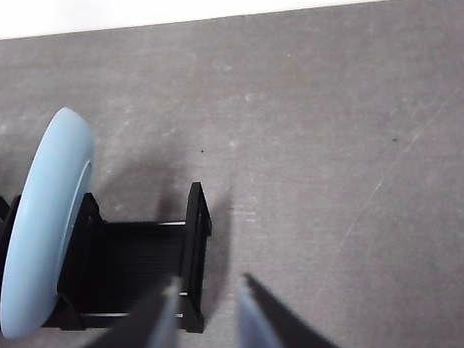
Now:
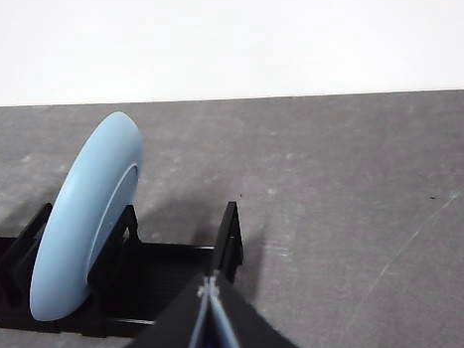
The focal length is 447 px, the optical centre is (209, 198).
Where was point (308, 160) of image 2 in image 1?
[268, 101]
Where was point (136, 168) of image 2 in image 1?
[90, 164]
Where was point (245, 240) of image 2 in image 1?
[212, 206]
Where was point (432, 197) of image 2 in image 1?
[394, 139]
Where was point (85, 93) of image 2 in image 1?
[11, 26]
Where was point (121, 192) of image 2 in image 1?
[79, 194]
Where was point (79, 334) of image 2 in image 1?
[58, 329]
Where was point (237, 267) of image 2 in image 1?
[207, 239]
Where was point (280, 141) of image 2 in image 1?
[237, 78]
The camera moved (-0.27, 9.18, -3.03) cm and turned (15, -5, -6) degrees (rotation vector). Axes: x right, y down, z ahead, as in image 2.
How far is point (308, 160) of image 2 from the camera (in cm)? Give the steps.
Match in image 1: (268, 101)
Lens distortion: small
With the camera's turn undone = (268, 101) rotated by (-15, 5, 6) degrees = (311, 227)
Parallax in y = 227 - 160 = 67 px
Pixels from centre = 227 - 198 = 29 px
Depth = (focal length * move down - pixels from centre * move ahead) / parallax = (447 * 9.18 - 29 * (-3.03)) / 67 = (4103.46 - (-87.87)) / 67 = 4191.33 / 67 = 62.6 cm
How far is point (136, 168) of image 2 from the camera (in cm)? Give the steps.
Match in image 1: (90, 164)
Lens distortion: small
With the camera's turn undone = (90, 164) rotated by (-15, 5, 6) degrees = (128, 271)
Parallax in y = 271 - 168 = 103 px
Pixels from centre = 271 - 198 = 73 px
Depth = (focal length * move down - pixels from centre * move ahead) / parallax = (447 * 9.18 - 73 * (-3.03)) / 103 = (4103.46 - (-221.19)) / 103 = 4324.65 / 103 = 42.0 cm
